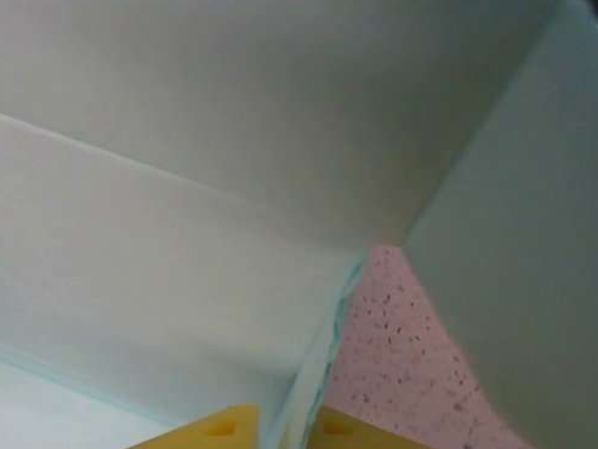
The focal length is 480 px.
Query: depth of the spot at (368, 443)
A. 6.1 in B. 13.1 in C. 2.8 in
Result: C. 2.8 in
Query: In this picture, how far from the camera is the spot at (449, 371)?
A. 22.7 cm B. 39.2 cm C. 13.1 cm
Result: A. 22.7 cm
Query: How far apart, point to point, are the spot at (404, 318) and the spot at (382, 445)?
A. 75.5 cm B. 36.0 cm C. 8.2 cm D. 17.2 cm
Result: D. 17.2 cm
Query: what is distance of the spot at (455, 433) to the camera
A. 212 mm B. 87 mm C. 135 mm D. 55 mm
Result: A. 212 mm
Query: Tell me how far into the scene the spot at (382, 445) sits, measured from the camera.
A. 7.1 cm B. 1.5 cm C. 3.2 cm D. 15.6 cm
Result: A. 7.1 cm
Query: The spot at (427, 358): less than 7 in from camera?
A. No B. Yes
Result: A. No
